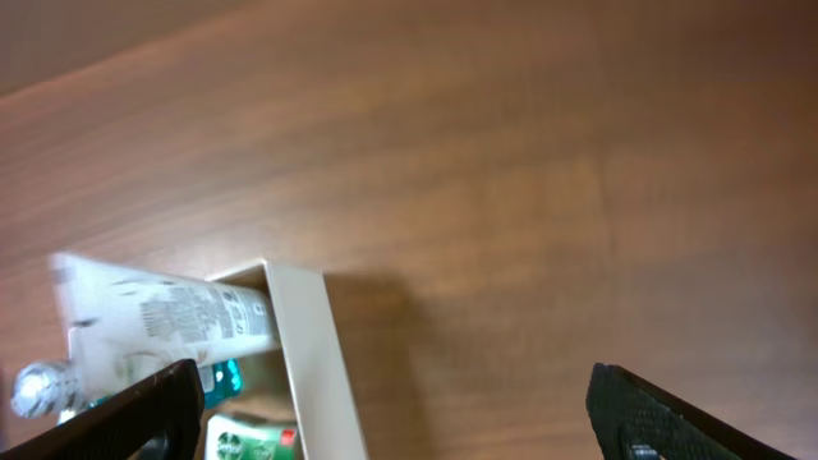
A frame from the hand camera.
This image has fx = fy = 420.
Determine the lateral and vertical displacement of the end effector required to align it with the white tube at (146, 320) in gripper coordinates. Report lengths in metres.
Left: 0.145 metres / down: 0.070 metres.
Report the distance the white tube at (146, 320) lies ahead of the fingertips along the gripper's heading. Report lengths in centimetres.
About 11.5 centimetres.
